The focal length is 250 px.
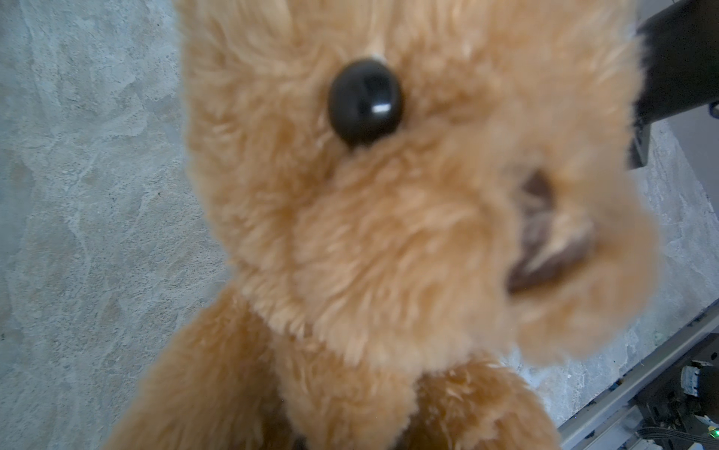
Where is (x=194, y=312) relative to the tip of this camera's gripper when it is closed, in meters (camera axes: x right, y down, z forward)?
(-0.129, 0.007, 0.119)

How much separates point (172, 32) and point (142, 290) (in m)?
0.242

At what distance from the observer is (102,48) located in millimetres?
237

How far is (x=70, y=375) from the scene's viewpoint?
0.185 metres

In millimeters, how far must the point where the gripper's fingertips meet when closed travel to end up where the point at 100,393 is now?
215

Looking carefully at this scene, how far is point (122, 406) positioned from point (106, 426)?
0.049ft

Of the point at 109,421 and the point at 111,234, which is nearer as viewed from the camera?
the point at 109,421

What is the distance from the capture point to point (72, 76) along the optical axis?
0.227 metres

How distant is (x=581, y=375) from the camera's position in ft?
0.987

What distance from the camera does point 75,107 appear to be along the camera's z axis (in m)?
0.222

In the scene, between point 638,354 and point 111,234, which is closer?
point 111,234

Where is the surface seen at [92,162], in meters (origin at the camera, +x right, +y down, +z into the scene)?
(-0.220, -0.063, 0.217)

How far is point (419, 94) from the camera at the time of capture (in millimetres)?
51

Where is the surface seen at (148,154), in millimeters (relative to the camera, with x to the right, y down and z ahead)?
(-181, -73, 229)

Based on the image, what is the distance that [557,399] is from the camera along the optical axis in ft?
0.942

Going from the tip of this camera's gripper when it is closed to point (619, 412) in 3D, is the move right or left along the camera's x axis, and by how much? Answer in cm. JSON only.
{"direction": "right", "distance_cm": 33.2}

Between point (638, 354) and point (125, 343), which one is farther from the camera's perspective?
point (638, 354)

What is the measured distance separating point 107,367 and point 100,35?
0.283 meters

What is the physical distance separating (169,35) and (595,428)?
0.617 metres

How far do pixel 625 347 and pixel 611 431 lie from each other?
100 mm

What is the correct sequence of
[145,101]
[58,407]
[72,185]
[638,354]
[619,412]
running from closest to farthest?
[58,407] < [72,185] < [145,101] < [619,412] < [638,354]

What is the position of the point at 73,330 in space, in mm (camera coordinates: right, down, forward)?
(-210, 64, 191)

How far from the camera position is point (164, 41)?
10.00 inches

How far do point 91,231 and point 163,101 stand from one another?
12.8 cm

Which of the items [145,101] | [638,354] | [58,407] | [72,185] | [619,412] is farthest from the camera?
[638,354]

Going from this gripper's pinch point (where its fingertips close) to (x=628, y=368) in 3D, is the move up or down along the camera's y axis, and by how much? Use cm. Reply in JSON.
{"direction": "down", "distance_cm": 10.3}

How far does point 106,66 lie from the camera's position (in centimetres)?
23.5
